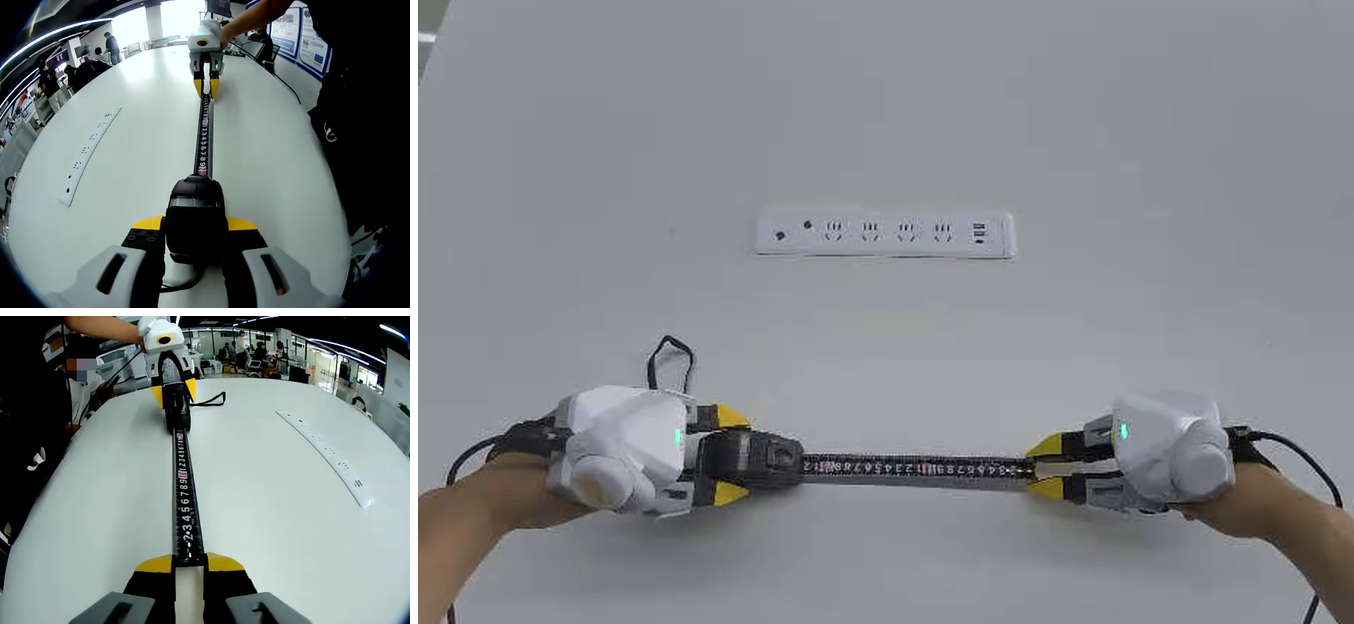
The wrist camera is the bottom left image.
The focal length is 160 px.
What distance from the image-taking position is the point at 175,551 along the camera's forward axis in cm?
11.8

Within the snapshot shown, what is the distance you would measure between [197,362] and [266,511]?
15.065 ft

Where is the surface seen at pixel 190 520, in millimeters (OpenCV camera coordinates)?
(-13, 47, 147)

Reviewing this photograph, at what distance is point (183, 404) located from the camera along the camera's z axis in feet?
0.860

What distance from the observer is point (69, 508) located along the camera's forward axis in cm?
17.2

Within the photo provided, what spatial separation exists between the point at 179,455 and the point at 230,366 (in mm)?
5188

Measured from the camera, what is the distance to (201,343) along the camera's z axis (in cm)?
453.7

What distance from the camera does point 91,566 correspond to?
0.118m

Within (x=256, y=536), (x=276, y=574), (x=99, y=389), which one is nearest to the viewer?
(x=276, y=574)

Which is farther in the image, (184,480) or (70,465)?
(70,465)

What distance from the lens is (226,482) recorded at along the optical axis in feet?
0.657

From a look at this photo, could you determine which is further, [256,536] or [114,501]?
[114,501]

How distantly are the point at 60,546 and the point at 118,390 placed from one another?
1306 mm

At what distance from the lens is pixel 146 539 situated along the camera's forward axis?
0.146 metres

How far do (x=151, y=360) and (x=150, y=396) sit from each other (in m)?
0.278

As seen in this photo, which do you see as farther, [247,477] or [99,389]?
[99,389]

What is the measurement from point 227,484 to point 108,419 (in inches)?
15.86

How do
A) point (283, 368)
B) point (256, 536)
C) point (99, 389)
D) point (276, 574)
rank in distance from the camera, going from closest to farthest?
point (276, 574) < point (256, 536) < point (99, 389) < point (283, 368)

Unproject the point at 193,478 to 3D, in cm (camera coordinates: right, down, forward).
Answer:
(-1.4, 1.0, 19.3)

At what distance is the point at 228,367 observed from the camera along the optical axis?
13.989 feet

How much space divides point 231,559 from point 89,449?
1.132 ft

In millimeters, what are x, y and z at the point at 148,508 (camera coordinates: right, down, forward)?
(-64, 44, 175)

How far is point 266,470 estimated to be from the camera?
0.213 m
